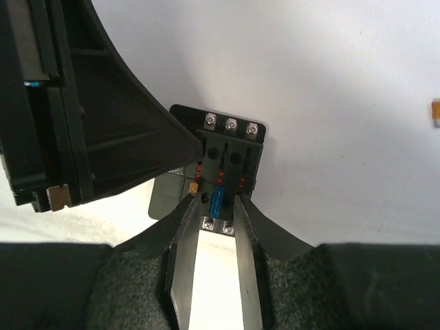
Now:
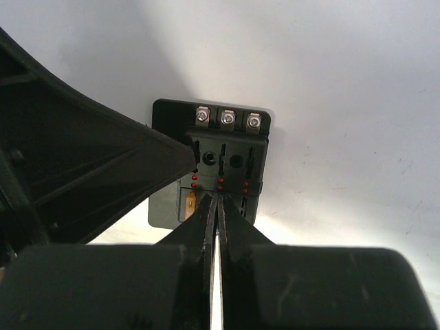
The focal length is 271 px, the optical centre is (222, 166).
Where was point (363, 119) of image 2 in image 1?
[335, 132]
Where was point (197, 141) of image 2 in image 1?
[205, 137]
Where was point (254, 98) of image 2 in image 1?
[252, 112]
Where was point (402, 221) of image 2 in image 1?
[373, 219]
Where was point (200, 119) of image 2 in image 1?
[208, 122]
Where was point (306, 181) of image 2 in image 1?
[293, 182]
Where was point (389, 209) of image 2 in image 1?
[362, 208]
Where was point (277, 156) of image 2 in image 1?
[269, 159]
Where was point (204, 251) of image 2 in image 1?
on the gripper
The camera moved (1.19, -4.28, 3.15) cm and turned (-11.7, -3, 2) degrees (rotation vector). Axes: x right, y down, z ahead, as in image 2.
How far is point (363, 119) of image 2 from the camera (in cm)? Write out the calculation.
Same point in image 1: (335, 132)
Lens distortion: small
With the camera's turn undone = (335, 132) rotated by (11.7, 3, -2) degrees = (356, 67)
Disparity in y = 67 - 119 = -52 px
Pixels from centre = 67 - 166 = -99 px
Depth = (focal length * move down - pixels from centre * move ahead) / disparity = (271 * (-4.28) - (-99) * 3.15) / (-52) = (-1159.88 - (-311.85)) / (-52) = -848.03 / (-52) = 16.3 cm
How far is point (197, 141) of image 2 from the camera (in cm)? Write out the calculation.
Same point in image 1: (205, 137)
Lens distortion: small
With the camera's turn undone = (205, 137) rotated by (11.7, 3, -2) degrees = (217, 79)
Disparity in y = 79 - 141 = -62 px
Pixels from centre = 79 - 166 = -87 px
Depth = (focal length * move down - pixels from centre * move ahead) / disparity = (271 * (-4.28) - (-87) * 3.15) / (-62) = (-1159.88 - (-274.05)) / (-62) = -885.83 / (-62) = 14.3 cm
